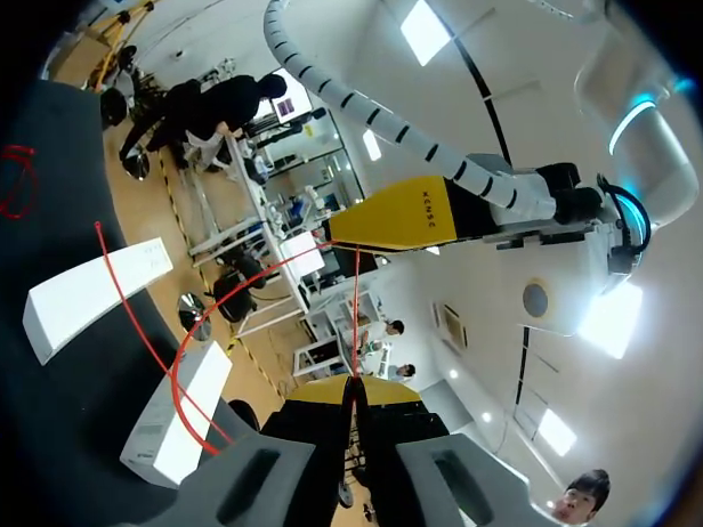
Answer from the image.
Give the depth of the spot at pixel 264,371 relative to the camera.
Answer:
That's 2.19 m.
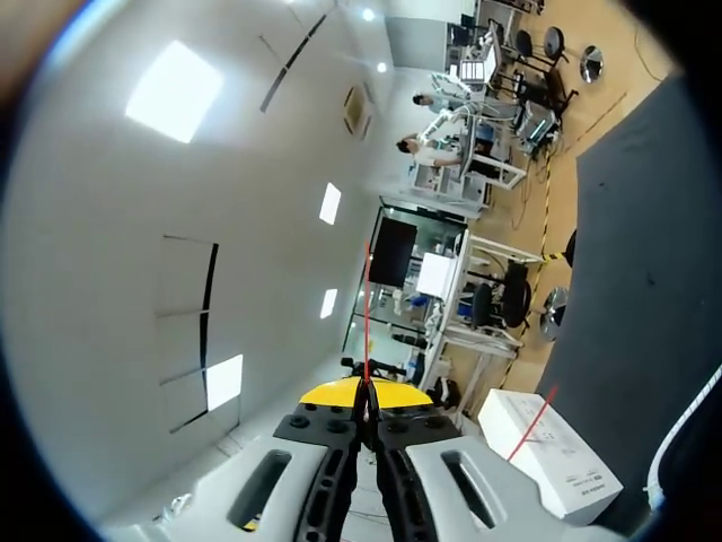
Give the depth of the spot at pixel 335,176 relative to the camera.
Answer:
That's 3.54 m.
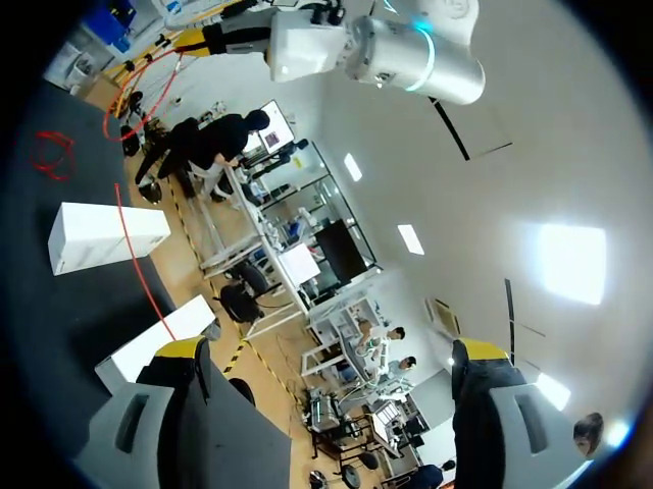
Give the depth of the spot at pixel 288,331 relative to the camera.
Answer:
That's 3.32 m.
